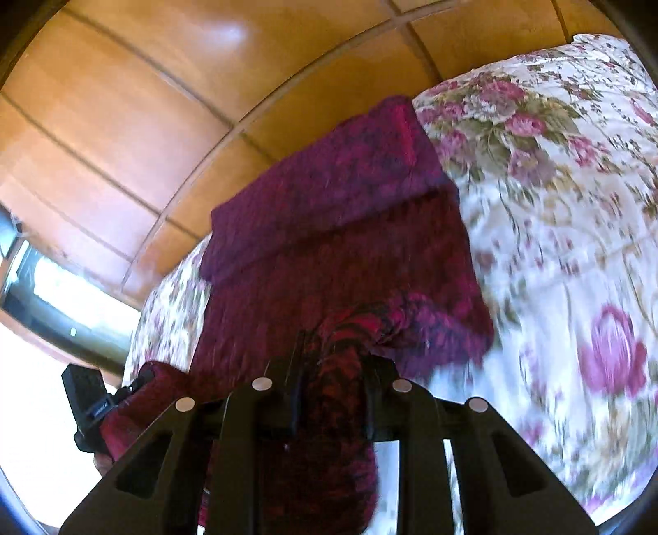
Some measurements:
pixel (189, 161) distance to camera: 19.8 inches
pixel (266, 214) farther than pixel (300, 312) by: 2.8 inches
pixel (466, 233) depth value: 7.0 inches
nearer to lens (pixel (536, 212) / pixel (123, 279)): pixel (536, 212)
